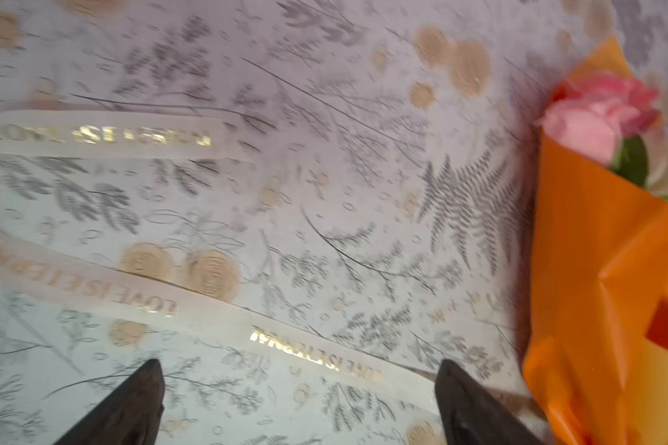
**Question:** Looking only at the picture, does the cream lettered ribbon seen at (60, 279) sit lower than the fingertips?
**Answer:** No.

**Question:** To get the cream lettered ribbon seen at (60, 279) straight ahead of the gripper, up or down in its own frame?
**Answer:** down

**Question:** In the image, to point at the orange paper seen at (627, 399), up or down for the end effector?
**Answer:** down

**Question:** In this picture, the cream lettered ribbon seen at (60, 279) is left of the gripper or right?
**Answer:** left

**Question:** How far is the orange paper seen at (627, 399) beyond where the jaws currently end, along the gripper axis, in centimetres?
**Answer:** 6.0

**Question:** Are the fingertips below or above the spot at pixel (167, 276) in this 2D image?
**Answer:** Below.

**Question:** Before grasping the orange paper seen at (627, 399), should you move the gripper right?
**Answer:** Yes.

